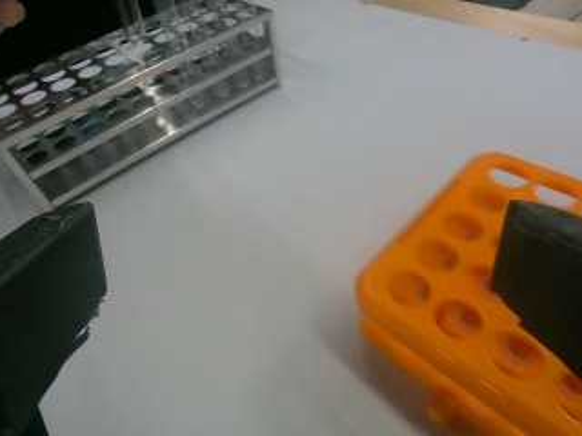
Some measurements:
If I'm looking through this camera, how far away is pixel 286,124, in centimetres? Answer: 34.8
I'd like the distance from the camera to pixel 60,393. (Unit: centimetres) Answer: 20.6
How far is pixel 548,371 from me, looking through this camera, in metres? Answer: 0.145
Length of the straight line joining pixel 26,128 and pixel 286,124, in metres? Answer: 0.199
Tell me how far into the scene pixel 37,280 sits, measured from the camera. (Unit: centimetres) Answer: 6.3
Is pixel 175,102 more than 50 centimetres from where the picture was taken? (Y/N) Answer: N
